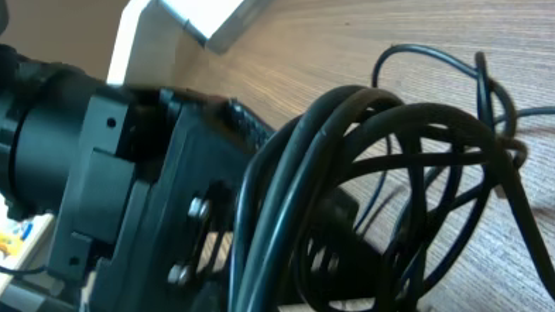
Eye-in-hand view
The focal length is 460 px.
Query: closer one? point x=287, y=181 / point x=64, y=264
Result: point x=287, y=181
Query: Point x=287, y=181 is how far from point x=164, y=2?
Result: around 10.1 centimeters
Query: Is point x=164, y=2 set back farther from the camera than point x=143, y=281?
Result: yes
Query: So how far away from us is point x=191, y=195 in this picture?
Result: around 12.7 centimeters
